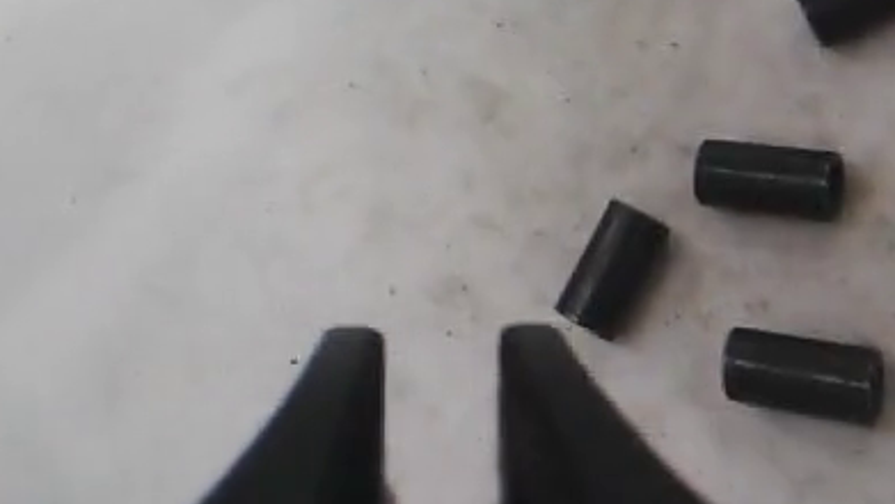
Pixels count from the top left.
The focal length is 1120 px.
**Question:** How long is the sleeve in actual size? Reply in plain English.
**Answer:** Roughly 3 centimeters.

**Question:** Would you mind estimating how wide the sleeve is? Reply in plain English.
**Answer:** About 2 centimeters, judging by the image.

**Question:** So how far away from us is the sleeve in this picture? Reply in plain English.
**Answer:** I'd estimate 30 centimeters.

